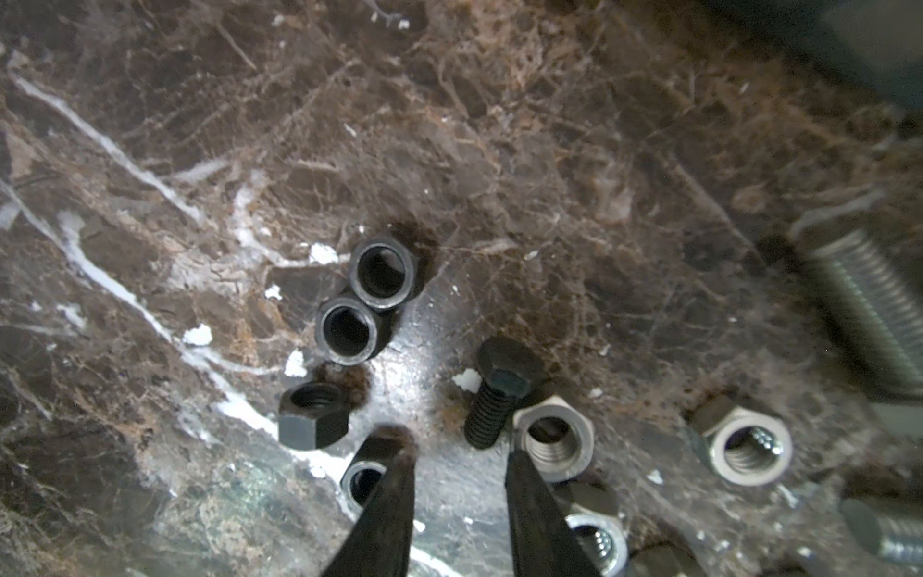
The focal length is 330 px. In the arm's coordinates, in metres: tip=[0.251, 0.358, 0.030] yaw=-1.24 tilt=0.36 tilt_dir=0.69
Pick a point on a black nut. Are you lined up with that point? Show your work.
Black nut: at (312, 405)
Where the gripper would land: (468, 435)
Gap right in the image ≈ -0.048 m
Gap up in the image ≈ 0.013 m
Image right, in the arm's axes = (cos(yaw), sin(yaw)) = (cos(-1.24), sin(-1.24)) = (0.325, -0.946)
Image up, in the arm's axes = (-sin(yaw), cos(yaw)) = (0.946, 0.325)
Move = gap right · image right + gap up · image up = -0.048 · (0.325, -0.946) + 0.013 · (0.946, 0.325) = (-0.003, 0.050) m
New position = tip + move = (0.251, 0.358) + (-0.003, 0.050) = (0.248, 0.408) m
Length of the move = √((-0.003)² + 0.050²) = 0.050 m
Lined up (within 0.02 m)? 0.050 ≥ 0.02, so no
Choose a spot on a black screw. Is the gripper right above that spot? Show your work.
Black screw: at (511, 367)
Where the gripper would land: (468, 435)
Gap right in the image ≈ 0.013 m
Gap up in the image ≈ 0.031 m
Image right, in the arm's axes = (cos(yaw), sin(yaw)) = (cos(-1.24), sin(-1.24)) = (0.325, -0.946)
Image up, in the arm's axes = (-sin(yaw), cos(yaw)) = (0.946, 0.325)
Move = gap right · image right + gap up · image up = 0.013 · (0.325, -0.946) + 0.031 · (0.946, 0.325) = (0.034, -0.002) m
New position = tip + move = (0.251, 0.358) + (0.034, -0.002) = (0.285, 0.356) m
Length of the move = √(0.034² + (-0.002)²) = 0.034 m
Lined up (within 0.02 m)? 0.034 ≥ 0.02, so no
